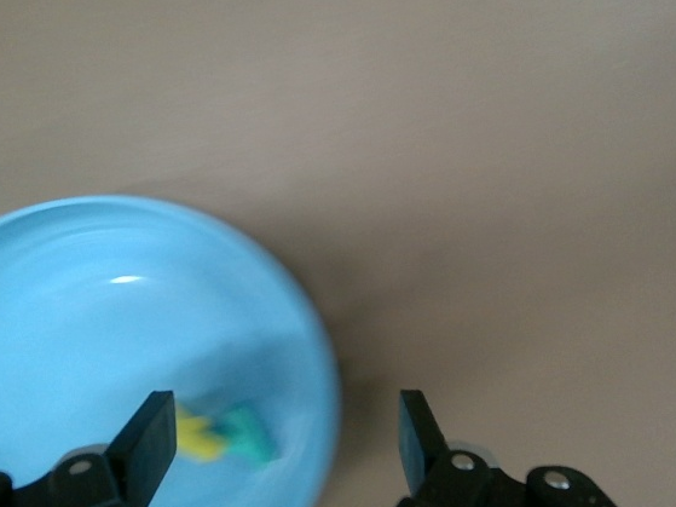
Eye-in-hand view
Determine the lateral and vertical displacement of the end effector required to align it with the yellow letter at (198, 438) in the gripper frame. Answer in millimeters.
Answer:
Shift 45 mm left and 39 mm down.
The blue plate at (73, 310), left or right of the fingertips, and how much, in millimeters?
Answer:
About 104 mm left, I think.
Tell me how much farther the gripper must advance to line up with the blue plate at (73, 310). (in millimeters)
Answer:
About 55 mm, forward only.
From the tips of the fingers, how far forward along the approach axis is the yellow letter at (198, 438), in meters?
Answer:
Approximately 0.049 m.
